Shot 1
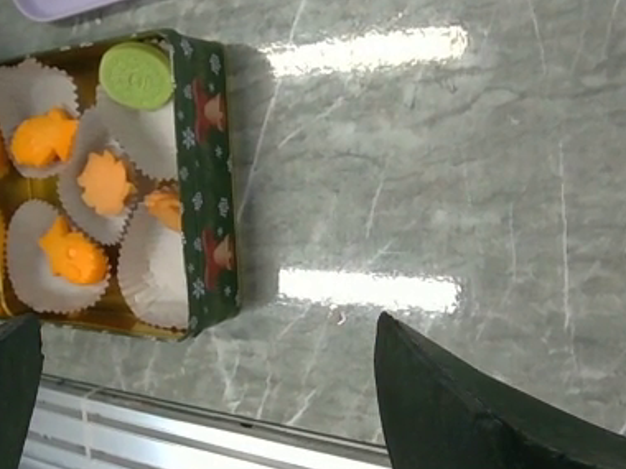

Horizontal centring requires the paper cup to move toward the right.
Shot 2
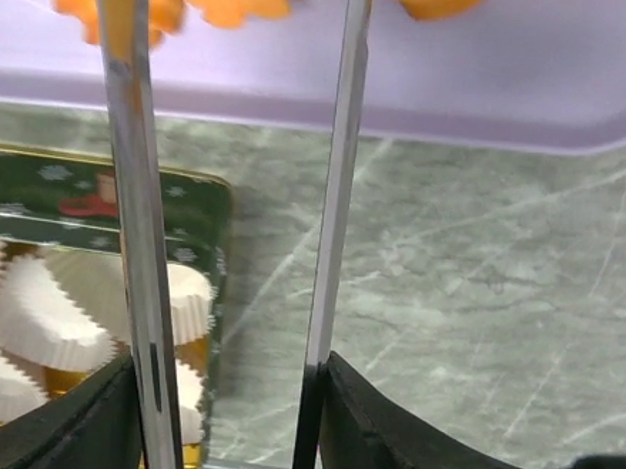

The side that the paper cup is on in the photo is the left.
